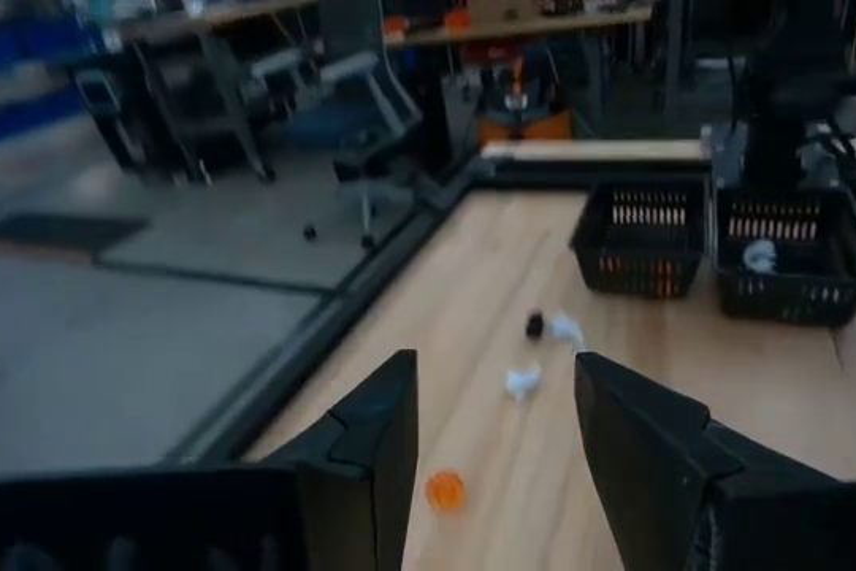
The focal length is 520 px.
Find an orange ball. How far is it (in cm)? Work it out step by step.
Position in the image: (444, 486)
Edges: (439, 472), (451, 509)
Size in pixels = √((451 − 439)² + (509 − 472)²) = 39 px
True size ≈ 2.3 cm
Distance = focal length × true size ÷ size in pixels = 520 × 2.3 ÷ 39 = 30.7 cm
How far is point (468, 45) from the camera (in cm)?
289.1
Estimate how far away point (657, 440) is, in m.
0.075
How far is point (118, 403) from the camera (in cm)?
176.7
